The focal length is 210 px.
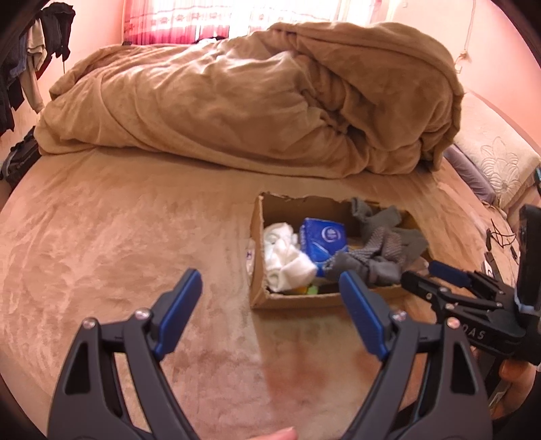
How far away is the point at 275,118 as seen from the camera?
0.319 metres

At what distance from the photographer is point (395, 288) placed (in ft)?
0.623

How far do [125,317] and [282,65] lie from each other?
0.434 metres

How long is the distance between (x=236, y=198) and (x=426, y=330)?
29.9 centimetres

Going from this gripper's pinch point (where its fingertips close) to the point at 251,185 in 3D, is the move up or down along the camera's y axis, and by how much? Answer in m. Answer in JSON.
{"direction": "up", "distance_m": 0.092}

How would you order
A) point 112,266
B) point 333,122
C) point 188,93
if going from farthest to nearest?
point 333,122 > point 188,93 > point 112,266

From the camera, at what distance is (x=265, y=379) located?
168 mm

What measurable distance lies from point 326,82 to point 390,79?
0.135m

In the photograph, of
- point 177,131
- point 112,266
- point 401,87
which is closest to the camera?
point 112,266

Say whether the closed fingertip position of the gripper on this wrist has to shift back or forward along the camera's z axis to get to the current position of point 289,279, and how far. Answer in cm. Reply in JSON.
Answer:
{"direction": "forward", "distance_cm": 5.5}

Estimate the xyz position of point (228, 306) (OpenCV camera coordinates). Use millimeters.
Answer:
(-45, 96, 210)

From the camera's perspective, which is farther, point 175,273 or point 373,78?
point 373,78

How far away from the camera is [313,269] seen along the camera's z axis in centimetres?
18.0

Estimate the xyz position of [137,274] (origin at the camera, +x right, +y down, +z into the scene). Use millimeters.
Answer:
(-159, 67, 209)

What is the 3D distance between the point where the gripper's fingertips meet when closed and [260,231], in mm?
78

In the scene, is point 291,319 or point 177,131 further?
point 177,131

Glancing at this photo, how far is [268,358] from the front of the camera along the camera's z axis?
18.2 cm

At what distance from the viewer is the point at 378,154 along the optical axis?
42.1cm

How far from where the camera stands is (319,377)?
176mm

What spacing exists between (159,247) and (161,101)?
267mm

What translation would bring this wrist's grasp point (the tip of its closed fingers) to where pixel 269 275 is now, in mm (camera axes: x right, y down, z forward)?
(1, 18, 58)

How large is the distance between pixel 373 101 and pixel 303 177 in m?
0.204

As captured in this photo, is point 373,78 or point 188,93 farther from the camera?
point 188,93

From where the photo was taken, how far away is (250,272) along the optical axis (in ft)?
0.726

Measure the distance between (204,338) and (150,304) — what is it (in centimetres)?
7.2

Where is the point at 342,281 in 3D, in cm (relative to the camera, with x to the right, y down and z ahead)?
(4.3, 3.6, 11.1)

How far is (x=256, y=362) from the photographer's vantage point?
7.00 inches
